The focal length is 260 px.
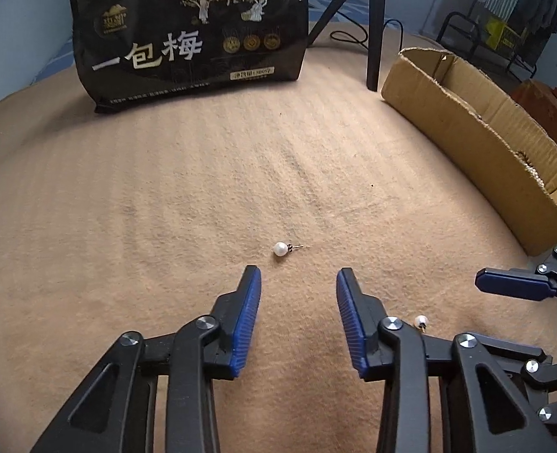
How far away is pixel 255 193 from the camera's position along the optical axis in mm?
178

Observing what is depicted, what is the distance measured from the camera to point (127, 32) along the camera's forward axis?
157 millimetres

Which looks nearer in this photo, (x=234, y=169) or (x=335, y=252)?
(x=335, y=252)

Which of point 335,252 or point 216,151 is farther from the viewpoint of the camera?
point 216,151

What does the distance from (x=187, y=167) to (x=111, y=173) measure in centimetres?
6.8

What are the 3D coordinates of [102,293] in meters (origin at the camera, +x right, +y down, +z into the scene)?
(-0.112, 0.044, 0.133)

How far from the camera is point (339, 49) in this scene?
317 millimetres

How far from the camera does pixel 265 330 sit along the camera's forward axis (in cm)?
13.6

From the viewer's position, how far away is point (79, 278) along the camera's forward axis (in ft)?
0.440

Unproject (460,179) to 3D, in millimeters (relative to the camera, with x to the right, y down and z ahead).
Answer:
(178, -44, 205)

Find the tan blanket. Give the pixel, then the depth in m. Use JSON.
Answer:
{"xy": [169, 196], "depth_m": 0.171}

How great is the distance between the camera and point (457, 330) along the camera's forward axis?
137 millimetres

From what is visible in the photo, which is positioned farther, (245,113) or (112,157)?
(245,113)

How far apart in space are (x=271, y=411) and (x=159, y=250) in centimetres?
11.6

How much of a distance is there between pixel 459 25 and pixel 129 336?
2.462 metres

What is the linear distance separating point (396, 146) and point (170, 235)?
8.10 inches

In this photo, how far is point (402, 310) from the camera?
0.144 m

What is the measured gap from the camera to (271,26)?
19.5 cm
